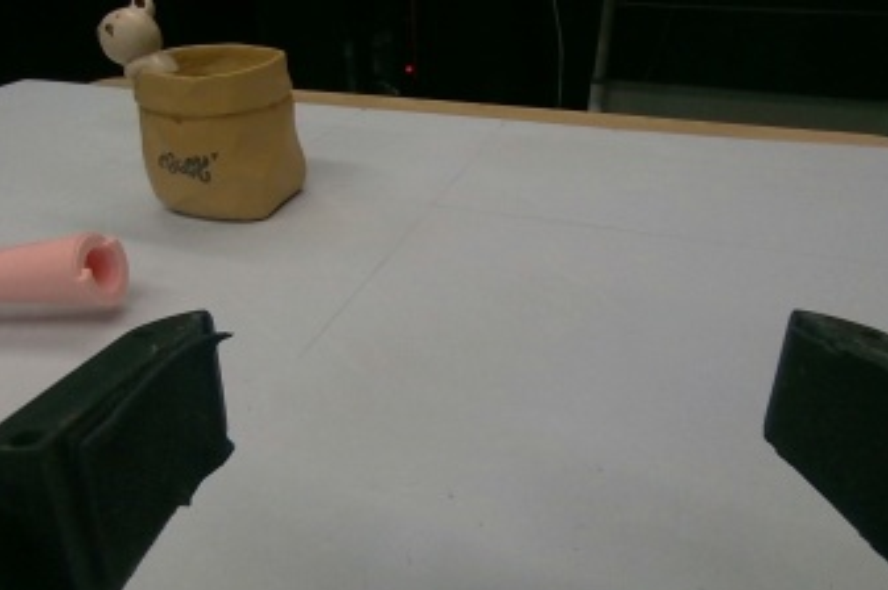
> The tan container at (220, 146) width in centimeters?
roughly 7.6 cm
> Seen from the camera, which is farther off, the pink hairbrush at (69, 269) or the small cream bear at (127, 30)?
The small cream bear is further away.
